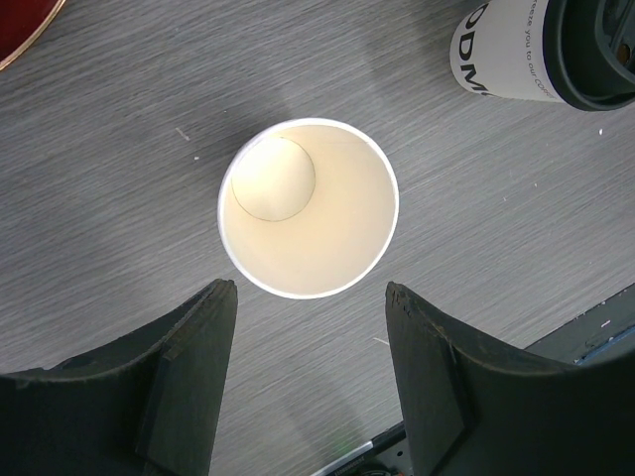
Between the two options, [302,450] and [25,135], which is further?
[302,450]

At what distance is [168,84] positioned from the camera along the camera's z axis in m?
0.248

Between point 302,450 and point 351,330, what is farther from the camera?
point 302,450

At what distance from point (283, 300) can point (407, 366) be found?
0.683 ft

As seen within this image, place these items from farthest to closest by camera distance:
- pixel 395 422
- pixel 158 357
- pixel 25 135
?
pixel 395 422
pixel 25 135
pixel 158 357

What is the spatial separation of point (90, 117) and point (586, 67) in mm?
282

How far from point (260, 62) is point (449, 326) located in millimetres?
226

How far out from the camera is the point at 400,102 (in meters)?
0.295

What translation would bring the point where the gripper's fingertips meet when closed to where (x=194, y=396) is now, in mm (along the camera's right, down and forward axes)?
(-28, 22, -49)

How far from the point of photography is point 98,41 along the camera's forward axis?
0.230 m

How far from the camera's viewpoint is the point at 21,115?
23.1 centimetres

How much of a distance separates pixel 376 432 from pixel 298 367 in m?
0.123

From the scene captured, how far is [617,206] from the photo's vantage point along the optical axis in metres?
0.392

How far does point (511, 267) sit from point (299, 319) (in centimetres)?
21.3

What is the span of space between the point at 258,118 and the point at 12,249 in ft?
0.598

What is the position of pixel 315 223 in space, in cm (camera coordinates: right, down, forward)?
(-0.2, -1.1, 26.3)

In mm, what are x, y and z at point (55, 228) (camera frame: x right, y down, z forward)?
(-173, -8, 253)

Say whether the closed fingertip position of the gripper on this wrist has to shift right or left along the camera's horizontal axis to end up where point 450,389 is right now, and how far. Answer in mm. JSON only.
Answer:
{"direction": "right", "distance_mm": 30}

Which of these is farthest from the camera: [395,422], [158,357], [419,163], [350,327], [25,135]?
[395,422]

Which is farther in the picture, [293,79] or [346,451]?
[346,451]

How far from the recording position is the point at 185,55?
0.806 ft

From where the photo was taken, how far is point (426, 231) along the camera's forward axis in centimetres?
33.5

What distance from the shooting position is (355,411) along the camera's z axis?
373 mm

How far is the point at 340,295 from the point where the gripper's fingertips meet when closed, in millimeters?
184

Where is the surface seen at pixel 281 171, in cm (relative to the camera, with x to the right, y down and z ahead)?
(-2.7, -4.9, 28.0)

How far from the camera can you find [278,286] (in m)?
0.190

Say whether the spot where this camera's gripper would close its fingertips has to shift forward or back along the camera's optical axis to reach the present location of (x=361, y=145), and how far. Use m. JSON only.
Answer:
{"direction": "forward", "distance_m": 0.036}
